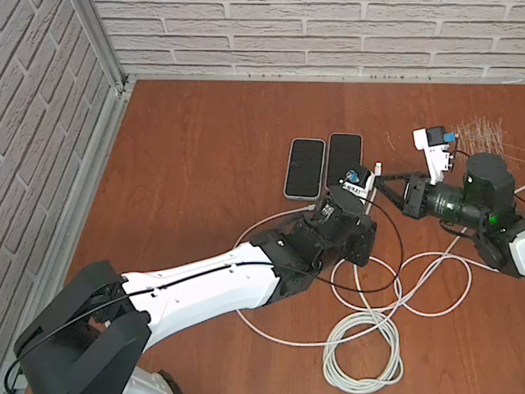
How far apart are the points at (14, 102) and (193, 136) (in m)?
0.357
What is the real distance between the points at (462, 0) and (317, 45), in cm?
34.1
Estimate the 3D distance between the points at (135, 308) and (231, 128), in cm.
70.3
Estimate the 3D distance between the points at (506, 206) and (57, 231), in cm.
86.6
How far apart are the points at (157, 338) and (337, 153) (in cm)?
65.2
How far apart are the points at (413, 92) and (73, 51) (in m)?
0.763
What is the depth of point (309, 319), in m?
0.871
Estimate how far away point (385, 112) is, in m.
1.177
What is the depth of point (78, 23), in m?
1.090
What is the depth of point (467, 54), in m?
1.213
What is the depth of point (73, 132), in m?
1.075
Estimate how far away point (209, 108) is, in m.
1.180
